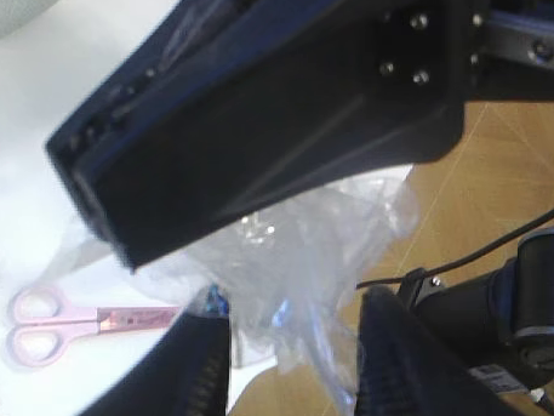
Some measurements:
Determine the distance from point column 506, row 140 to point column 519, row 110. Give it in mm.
It comes to 184 mm.

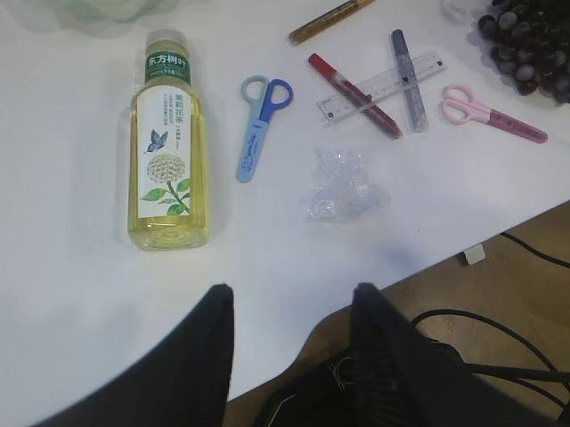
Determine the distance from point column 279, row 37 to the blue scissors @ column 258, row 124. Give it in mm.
It comes to 122 mm.

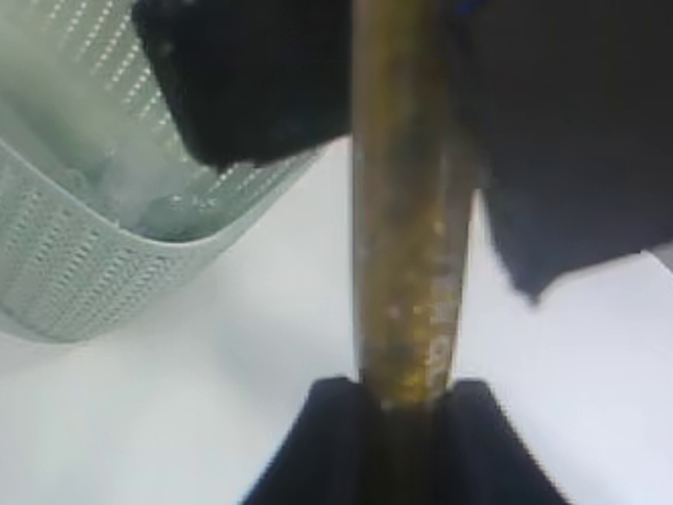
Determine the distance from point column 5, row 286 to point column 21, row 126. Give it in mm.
It comes to 109 mm.

